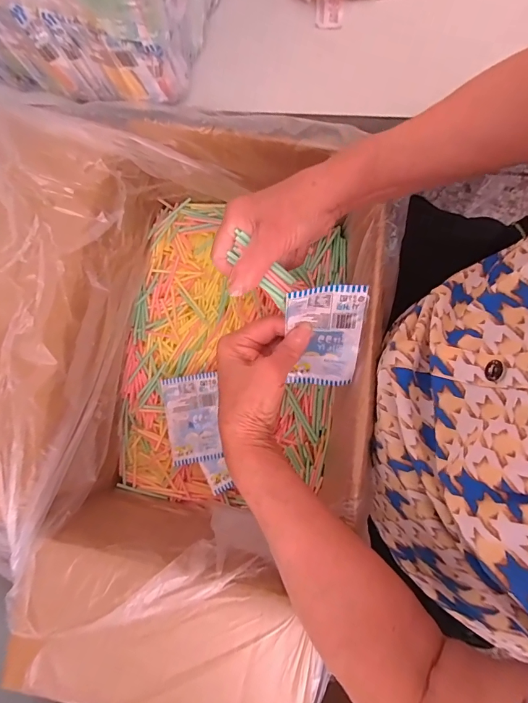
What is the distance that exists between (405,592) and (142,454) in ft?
1.067

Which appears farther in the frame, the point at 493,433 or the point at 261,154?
the point at 261,154

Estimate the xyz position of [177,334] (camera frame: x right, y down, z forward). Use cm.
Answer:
(-11.1, -2.2, 47.2)

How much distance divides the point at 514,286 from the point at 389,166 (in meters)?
0.127

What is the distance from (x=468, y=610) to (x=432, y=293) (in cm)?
25.2

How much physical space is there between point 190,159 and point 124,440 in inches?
12.99

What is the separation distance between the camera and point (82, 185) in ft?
1.029

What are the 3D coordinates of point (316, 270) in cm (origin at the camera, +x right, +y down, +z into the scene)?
(6.6, -10.2, 46.5)

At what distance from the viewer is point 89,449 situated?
34.0 cm

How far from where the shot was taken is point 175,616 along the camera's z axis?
0.929 ft

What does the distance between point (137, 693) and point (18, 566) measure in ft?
0.438

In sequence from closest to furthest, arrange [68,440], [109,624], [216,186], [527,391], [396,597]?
1. [527,391]
2. [396,597]
3. [109,624]
4. [68,440]
5. [216,186]

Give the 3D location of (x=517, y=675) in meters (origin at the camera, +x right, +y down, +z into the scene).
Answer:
(0.132, 0.170, 0.194)

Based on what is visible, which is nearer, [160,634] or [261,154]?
[160,634]

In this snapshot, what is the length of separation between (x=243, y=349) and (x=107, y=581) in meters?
0.208

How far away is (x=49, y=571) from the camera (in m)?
0.284

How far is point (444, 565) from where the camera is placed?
0.284 m

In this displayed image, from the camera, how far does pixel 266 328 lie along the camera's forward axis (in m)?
0.314

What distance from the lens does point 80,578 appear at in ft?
0.938

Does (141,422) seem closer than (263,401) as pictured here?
No

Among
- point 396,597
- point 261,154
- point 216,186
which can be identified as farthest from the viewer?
point 216,186

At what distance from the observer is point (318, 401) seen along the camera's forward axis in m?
0.452

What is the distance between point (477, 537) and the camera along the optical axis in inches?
8.01
